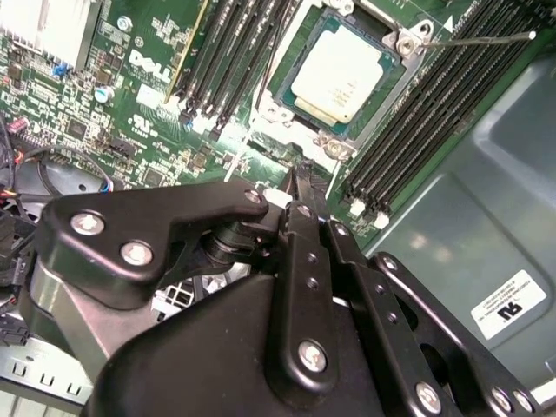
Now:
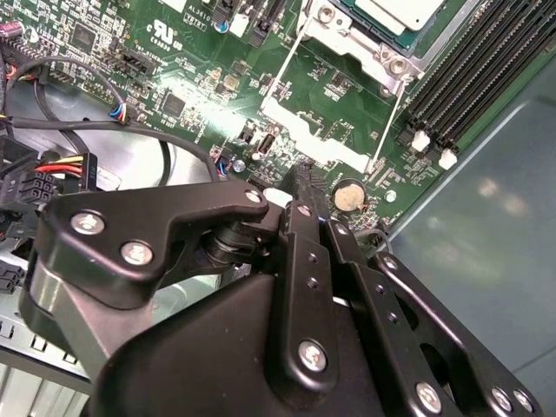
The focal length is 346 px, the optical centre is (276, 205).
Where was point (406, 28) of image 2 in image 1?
[337, 121]
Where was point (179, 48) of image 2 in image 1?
[155, 135]
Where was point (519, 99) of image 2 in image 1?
[437, 171]
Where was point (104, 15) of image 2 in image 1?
[93, 112]
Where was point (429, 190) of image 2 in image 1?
[372, 241]
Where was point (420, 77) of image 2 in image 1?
[353, 156]
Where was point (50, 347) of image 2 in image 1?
[56, 381]
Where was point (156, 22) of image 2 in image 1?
[135, 116]
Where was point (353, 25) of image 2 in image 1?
[294, 118]
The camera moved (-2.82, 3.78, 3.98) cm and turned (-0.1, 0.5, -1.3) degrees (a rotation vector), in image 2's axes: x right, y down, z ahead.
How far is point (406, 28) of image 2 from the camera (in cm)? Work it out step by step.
Match in image 1: (337, 121)
Lens distortion: small
Corrected for the turn = (337, 121) rotated by (0.1, -0.5, 1.3) degrees = (336, 122)
Shift in y = 122 - 28 = 94 px
Pixels from centre = 122 - 205 = -83 px
Depth = (focal length * move down - pixels from centre * move ahead) / shift = (346 * 3.78 - (-83) * 3.98) / 94 = (1307.88 - (-330.34)) / 94 = 1638.22 / 94 = 17.4 cm
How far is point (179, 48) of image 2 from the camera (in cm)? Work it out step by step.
Match in image 1: (155, 135)
Lens distortion: small
Corrected for the turn = (155, 135) rotated by (0.1, -0.5, 1.3) degrees = (153, 131)
Shift in y = 131 - 48 = 83 px
Pixels from centre = 131 - 205 = -74 px
Depth = (focal length * move down - pixels from centre * move ahead) / shift = (346 * 3.78 - (-74) * 3.98) / 83 = (1307.88 - (-294.52)) / 83 = 1602.4 / 83 = 19.3 cm
